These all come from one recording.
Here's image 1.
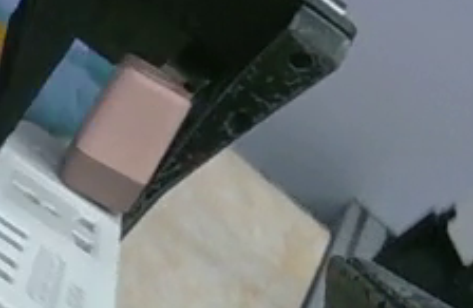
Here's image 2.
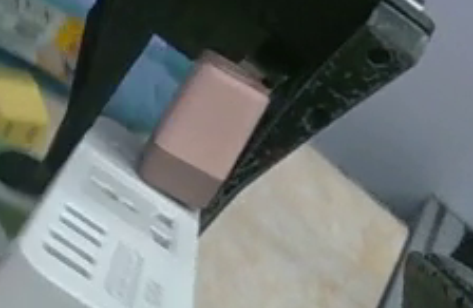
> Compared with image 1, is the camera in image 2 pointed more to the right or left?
left
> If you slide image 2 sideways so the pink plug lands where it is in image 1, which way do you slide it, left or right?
left
